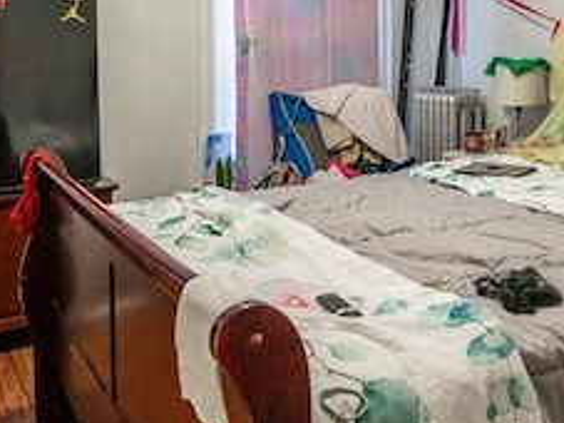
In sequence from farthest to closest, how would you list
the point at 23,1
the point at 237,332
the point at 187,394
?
the point at 23,1 > the point at 187,394 > the point at 237,332

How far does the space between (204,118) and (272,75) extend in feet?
1.37

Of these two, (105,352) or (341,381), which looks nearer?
(341,381)

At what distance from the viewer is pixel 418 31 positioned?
4689 millimetres

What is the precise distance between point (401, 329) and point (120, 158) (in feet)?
9.63

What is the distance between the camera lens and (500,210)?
7.66 ft

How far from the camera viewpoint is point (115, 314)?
6.19 ft

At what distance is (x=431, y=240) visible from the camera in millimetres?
2054

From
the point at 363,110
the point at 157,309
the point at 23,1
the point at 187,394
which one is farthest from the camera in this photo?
the point at 363,110

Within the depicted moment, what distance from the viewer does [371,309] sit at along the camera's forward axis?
4.96 feet

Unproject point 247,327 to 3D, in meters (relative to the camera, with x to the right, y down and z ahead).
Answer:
(-0.03, 0.14, 1.03)

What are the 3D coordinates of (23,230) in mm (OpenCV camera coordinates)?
(-720, 31, 2523)

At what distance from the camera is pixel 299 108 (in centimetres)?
416

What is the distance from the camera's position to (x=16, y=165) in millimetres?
3504

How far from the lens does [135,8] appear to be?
3.98 m

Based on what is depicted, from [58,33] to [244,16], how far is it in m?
1.01

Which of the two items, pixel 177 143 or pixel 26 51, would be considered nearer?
pixel 26 51

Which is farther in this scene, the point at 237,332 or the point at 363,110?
the point at 363,110

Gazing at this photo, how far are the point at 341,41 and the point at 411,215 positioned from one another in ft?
7.51

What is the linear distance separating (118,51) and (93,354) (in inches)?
87.8

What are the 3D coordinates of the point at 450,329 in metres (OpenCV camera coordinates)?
(0.30, 0.21, 1.36)

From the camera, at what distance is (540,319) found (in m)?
1.45

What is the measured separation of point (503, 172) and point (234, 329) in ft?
6.62
